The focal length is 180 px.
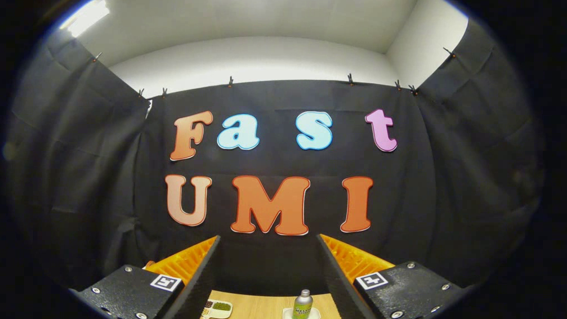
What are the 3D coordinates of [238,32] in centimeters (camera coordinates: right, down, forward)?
(-46.7, -165.7, 154.1)

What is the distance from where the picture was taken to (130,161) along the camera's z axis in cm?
81.3

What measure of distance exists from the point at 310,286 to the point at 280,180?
2.064 ft

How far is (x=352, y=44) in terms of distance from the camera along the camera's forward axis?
1714 mm

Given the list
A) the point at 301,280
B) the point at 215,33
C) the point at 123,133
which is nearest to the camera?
the point at 301,280

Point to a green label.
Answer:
(302, 310)

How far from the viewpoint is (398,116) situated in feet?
2.96

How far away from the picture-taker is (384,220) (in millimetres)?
751

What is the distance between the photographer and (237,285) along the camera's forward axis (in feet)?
2.22

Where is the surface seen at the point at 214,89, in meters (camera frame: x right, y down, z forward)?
(-0.419, -0.502, 1.003)

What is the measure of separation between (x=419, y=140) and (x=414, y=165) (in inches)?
7.18

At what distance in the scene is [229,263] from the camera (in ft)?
2.37

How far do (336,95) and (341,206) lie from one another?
67.7 centimetres

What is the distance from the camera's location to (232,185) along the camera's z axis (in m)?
0.83

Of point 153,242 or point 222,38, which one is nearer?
point 153,242

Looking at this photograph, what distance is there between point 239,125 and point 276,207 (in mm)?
510

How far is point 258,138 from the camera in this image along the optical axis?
891 millimetres

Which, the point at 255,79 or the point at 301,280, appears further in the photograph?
the point at 255,79
